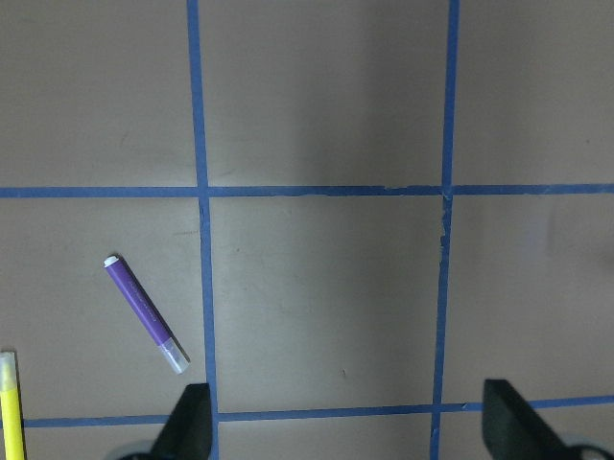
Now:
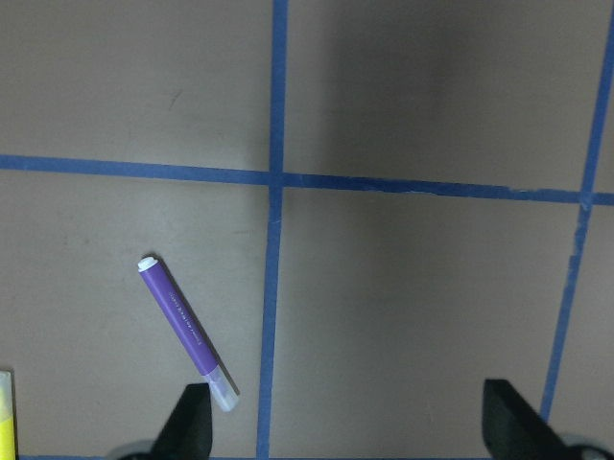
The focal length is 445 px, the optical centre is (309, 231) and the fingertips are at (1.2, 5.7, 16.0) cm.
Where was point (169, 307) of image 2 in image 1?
[129, 293]
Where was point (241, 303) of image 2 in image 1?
[184, 288]
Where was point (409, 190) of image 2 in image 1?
[305, 193]
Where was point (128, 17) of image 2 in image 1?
[86, 81]
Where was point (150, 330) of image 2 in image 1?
[117, 313]
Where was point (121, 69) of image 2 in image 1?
[84, 119]
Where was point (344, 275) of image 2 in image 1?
[264, 262]
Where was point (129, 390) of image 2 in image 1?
[104, 362]
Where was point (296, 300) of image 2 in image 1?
[228, 284]
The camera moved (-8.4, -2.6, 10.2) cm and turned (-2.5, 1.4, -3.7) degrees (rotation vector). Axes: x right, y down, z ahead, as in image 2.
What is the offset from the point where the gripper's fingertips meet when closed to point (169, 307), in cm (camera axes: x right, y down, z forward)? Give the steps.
Same point in image 1: (129, 293)
Lens distortion: small
Corrected for the turn = (129, 293) rotated by (2.5, -1.4, 3.7) degrees = (114, 262)
Shift in x = 114 - 169 = -55 px
Pixels from centre = 114 - 309 = -195 px
Depth = (focal length * move right - pixels from centre * move ahead) / shift = (445 * (-8.4) - (-195) * 10.2) / (-55) = (-3738 - (-1989)) / (-55) = -1749 / (-55) = 31.8 cm
Right of the camera = (x - centre x) * depth / focal length = (169 - 309) * 31.8 / 445 = -10.0 cm
Down from the camera = (y - centre y) * depth / focal length = (307 - 231) * 31.8 / 445 = 5.4 cm
From the fingertips = (right, down, depth) - fingertips = (-10.0, 5.4, 31.8) - (1.2, 5.7, 16.0) = (-11.2, -0.3, 15.8) cm
Between the fingers? no
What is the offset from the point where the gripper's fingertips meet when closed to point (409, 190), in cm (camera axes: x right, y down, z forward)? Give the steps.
Same point in image 1: (305, 193)
Lens distortion: small
Corrected for the turn = (305, 193) rotated by (2.5, -1.4, 3.7) degrees = (297, 173)
Shift in x = 297 - 409 = -112 px
Pixels from centre = 297 - 309 = -12 px
Depth = (focal length * move right - pixels from centre * move ahead) / shift = (445 * (-8.4) - (-12) * 10.2) / (-112) = (-3738 - (-122.4)) / (-112) = -3615.6 / (-112) = 32.3 cm
Right of the camera = (x - centre x) * depth / focal length = (409 - 309) * 32.3 / 445 = 7.3 cm
Down from the camera = (y - centre y) * depth / focal length = (190 - 231) * 32.3 / 445 = -3.0 cm
From the fingertips = (right, down, depth) - fingertips = (7.3, -3.0, 32.3) - (1.2, 5.7, 16.0) = (6.1, -8.7, 16.3) cm
Between the fingers? no
